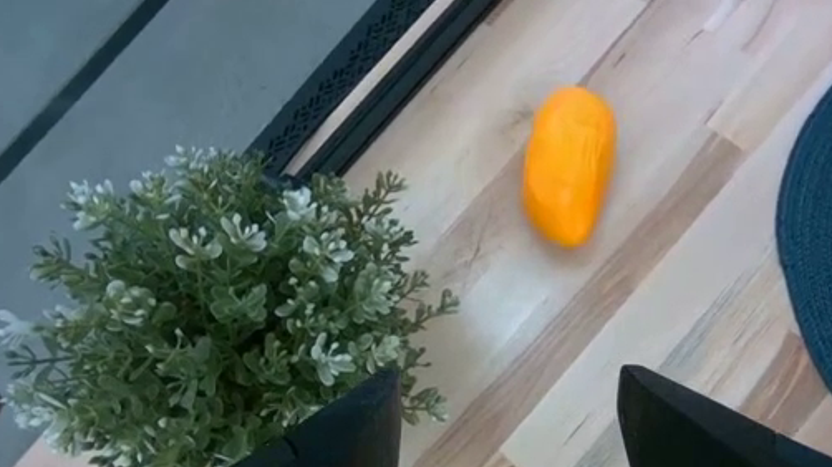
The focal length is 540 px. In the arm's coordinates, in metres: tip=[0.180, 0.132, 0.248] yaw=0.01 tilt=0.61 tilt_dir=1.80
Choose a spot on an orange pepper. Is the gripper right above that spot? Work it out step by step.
Orange pepper: pixel (574, 128)
Where the gripper would land: (534, 420)
Gap right in the picture ≈ 0.033 m
Gap up in the picture ≈ 0.184 m
Picture right, in the arm's axes = (cos(yaw), sin(yaw)) = (cos(0.01), sin(0.01)) = (1.000, 0.010)
Picture up, in the arm's axes = (-sin(yaw), cos(yaw)) = (-0.010, 1.000)
Move = gap right * picture right + gap up * picture up = 0.033 * (1.000, 0.010) + 0.184 * (-0.010, 1.000) = (0.031, 0.184) m
Target = tip + move = (0.180, 0.132) + (0.031, 0.184) = (0.211, 0.316) m
Distance to move = sqrt(0.031^2 + 0.184^2) = 0.187 m
Lined up (within 0.02 m)? 0.187 >= 0.02, so no
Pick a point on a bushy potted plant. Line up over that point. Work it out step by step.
Bushy potted plant: pixel (242, 290)
Where the gripper would land: (534, 420)
Gap right in the picture ≈ -0.105 m
Gap up in the picture ≈ 0.044 m
Picture right, in the arm's axes = (cos(yaw), sin(yaw)) = (cos(0.01), sin(0.01)) = (1.000, 0.010)
Picture up, in the arm's axes = (-sin(yaw), cos(yaw)) = (-0.010, 1.000)
Move = gap right * picture right + gap up * picture up = -0.105 * (1.000, 0.010) + 0.044 * (-0.010, 1.000) = (-0.105, 0.043) m
Target = tip + move = (0.180, 0.132) + (-0.105, 0.043) = (0.075, 0.175) m
Distance to move = sqrt((-0.105)^2 + 0.043^2) = 0.113 m
Lined up already (within 0.02 m)? 0.113 >= 0.02, so no
